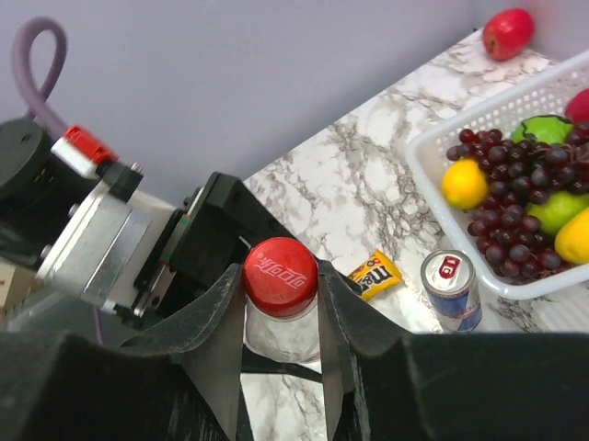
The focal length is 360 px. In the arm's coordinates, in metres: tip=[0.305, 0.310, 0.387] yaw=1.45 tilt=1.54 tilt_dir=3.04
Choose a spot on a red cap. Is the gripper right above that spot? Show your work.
Red cap: at (279, 266)
Spot straight below the gripper: (282, 270)
Gap right in the picture ≈ 0.006 m
Gap up in the picture ≈ -0.007 m
Picture right, in the arm's axes = (cos(yaw), sin(yaw)) = (cos(1.45), sin(1.45)) = (0.121, 0.993)
Picture up, in the arm's axes = (-sin(yaw), cos(yaw)) = (-0.993, 0.121)
Move = gap right · picture right + gap up · picture up = 0.006 · (0.121, 0.993) + (-0.007) · (-0.993, 0.121) = (0.008, 0.005) m
Goal = tip + move = (0.305, 0.310) + (0.008, 0.005) = (0.313, 0.315) m
Length of the move = √(0.008² + 0.005²) = 0.009 m
Lined up (within 0.02 m)? 0.009 < 0.02, so yes
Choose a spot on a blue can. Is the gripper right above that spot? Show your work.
Blue can: at (448, 277)
Spot straight below the gripper: (282, 270)
Gap right in the picture ≈ 0.067 m
Gap up in the picture ≈ 0.100 m
Picture right, in the arm's axes = (cos(yaw), sin(yaw)) = (cos(1.45), sin(1.45)) = (0.121, 0.993)
Picture up, in the arm's axes = (-sin(yaw), cos(yaw)) = (-0.993, 0.121)
Move = gap right · picture right + gap up · picture up = 0.067 · (0.121, 0.993) + 0.100 · (-0.993, 0.121) = (-0.091, 0.079) m
Goal = tip + move = (0.305, 0.310) + (-0.091, 0.079) = (0.214, 0.389) m
Length of the move = √((-0.091)² + 0.079²) = 0.121 m
Lined up (within 0.02 m)? 0.121 ≥ 0.02, so no
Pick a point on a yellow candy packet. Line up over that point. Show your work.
Yellow candy packet: at (377, 275)
Spot straight below the gripper: (282, 270)
Gap right in the picture ≈ -0.020 m (measured in the arm's xy plane; from this camera angle, the point appears right of the landing spot)
Gap up in the picture ≈ 0.181 m
Picture right, in the arm's axes = (cos(yaw), sin(yaw)) = (cos(1.45), sin(1.45)) = (0.121, 0.993)
Picture up, in the arm's axes = (-sin(yaw), cos(yaw)) = (-0.993, 0.121)
Move = gap right · picture right + gap up · picture up = -0.020 · (0.121, 0.993) + 0.181 · (-0.993, 0.121) = (-0.182, 0.002) m
Goal = tip + move = (0.305, 0.310) + (-0.182, 0.002) = (0.123, 0.312) m
Length of the move = √((-0.182)² + 0.002²) = 0.182 m
Lined up before the move (within 0.02 m)? 0.182 ≥ 0.02, so no
